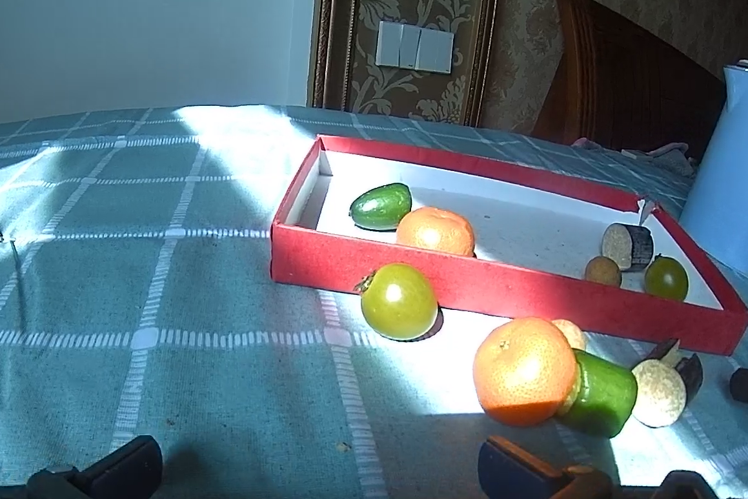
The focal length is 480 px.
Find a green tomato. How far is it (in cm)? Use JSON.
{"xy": [399, 306], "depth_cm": 20.8}
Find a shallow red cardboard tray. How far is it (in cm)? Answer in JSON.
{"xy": [335, 259], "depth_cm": 23.8}
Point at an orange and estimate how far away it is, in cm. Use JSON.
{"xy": [525, 366], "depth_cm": 16.6}
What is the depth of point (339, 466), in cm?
16.4
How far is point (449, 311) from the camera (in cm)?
25.0
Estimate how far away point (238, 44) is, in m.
0.74
